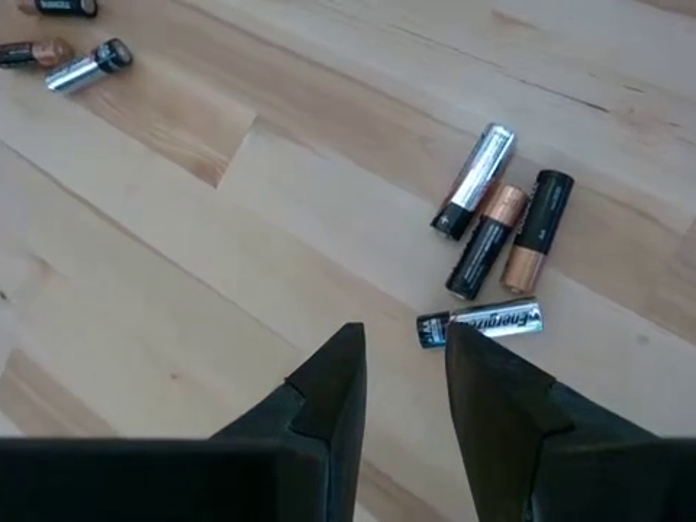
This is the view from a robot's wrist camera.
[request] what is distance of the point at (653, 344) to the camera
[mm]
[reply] 176 mm
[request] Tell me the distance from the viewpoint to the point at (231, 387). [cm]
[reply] 23.1 cm
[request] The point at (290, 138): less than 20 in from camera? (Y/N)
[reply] Y
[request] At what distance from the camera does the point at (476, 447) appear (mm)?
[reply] 84 mm
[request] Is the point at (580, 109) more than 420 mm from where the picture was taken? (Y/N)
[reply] N
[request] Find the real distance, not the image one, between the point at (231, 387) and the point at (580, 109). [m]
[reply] 0.200 m
